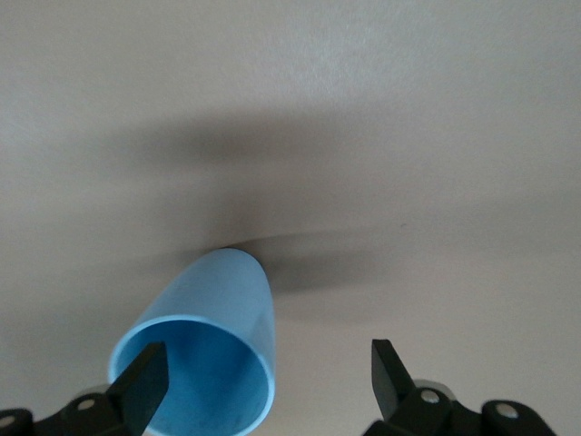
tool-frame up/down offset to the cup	up by 1.9cm
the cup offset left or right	left by 2.4cm
